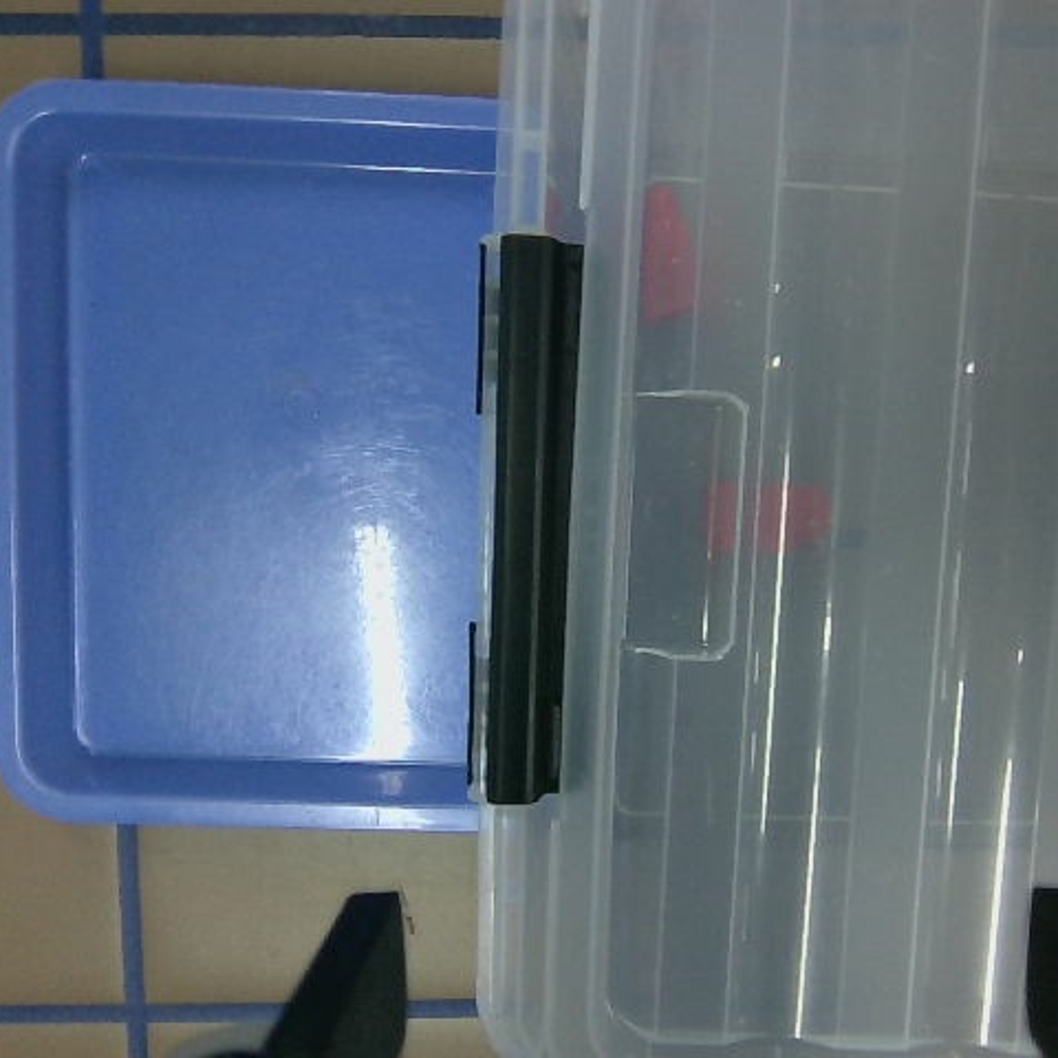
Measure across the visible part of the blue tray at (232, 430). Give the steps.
Physical size ≈ 33.2 cm
Edges: (218, 822), (242, 88)
Size in pixels = √((242 − 218)² + (822 − 88)²) = 734 px
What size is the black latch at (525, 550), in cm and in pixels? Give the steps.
Physical size ≈ 17.6 cm
Edges: (512, 804), (542, 236)
Size in pixels = √((542 − 512)² + (804 − 236)²) = 569 px
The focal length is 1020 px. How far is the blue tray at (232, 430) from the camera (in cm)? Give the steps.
Depth = focal length × physical size / size in pixels = 1020 × 33.2 / 734 = 46.1 cm
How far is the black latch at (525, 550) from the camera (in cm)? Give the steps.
Depth = focal length × physical size / size in pixels = 1020 × 17.6 / 569 = 31.6 cm
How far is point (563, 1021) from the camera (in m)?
0.338
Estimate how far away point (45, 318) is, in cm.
46.7
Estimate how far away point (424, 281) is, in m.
0.480
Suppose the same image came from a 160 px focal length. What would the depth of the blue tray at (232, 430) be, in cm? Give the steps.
Depth = focal length × physical size / size in pixels = 160 × 33.2 / 734 = 7.2 cm
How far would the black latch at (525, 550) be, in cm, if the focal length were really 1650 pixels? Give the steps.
Depth = focal length × physical size / size in pixels = 1650 × 17.6 / 569 = 51.0 cm
